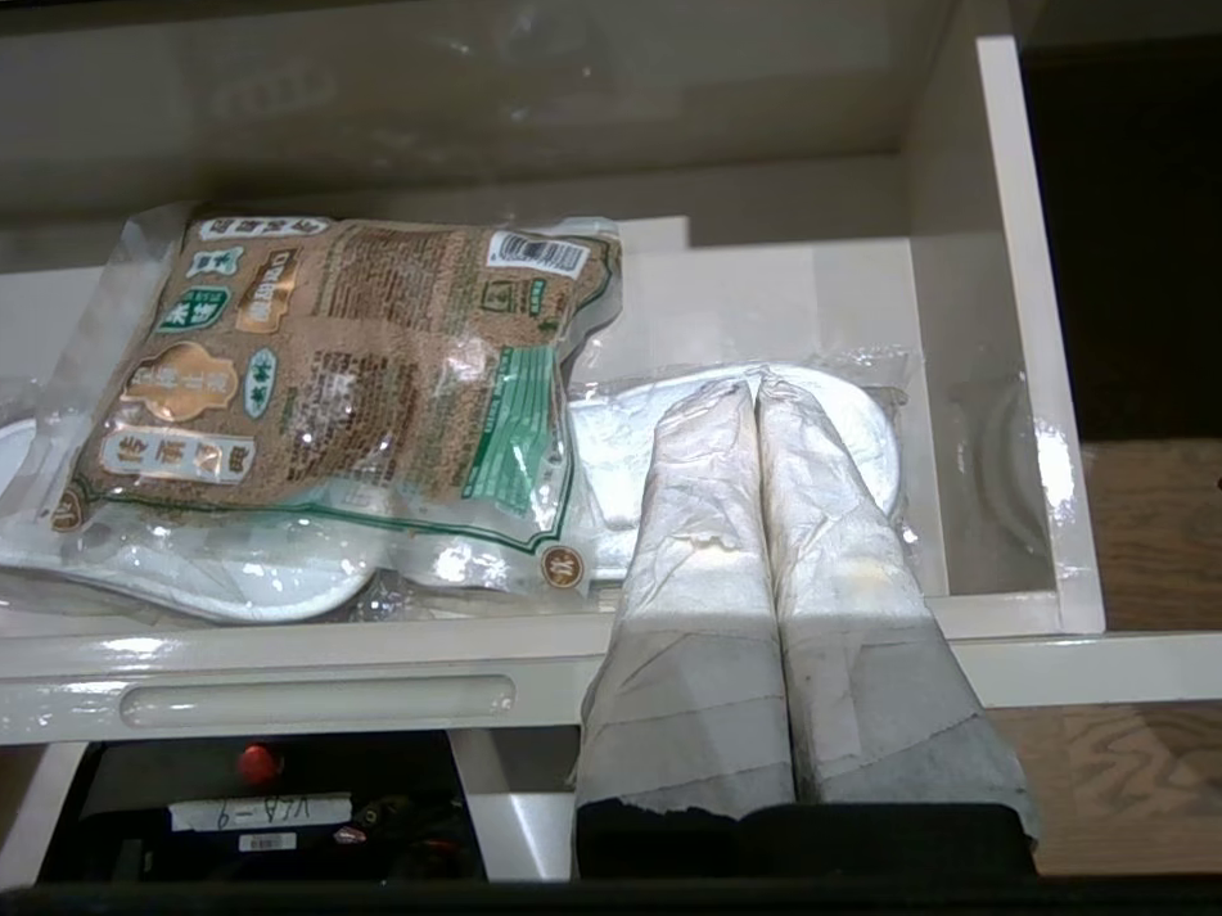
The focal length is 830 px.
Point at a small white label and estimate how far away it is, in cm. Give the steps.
Location: (229, 815)
Opposite edges: (172, 818), (350, 807)
Size in pixels = √((350 - 172)² + (818 - 807)²) = 178 px
Actual size ≈ 13.2 cm
Distance = focal length · actual size / size in pixels = 830 · 13.2 / 178 = 61.6 cm
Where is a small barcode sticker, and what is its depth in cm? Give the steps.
Location: (514, 249)
Opposite edges: (490, 247), (585, 261)
Size in pixels = √((585 - 490)² + (261 - 247)²) = 96 px
Actual size ≈ 5.4 cm
Distance = focal length · actual size / size in pixels = 830 · 5.4 / 96 = 46.7 cm
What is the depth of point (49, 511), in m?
0.436
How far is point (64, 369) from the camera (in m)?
0.465
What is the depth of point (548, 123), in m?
0.459
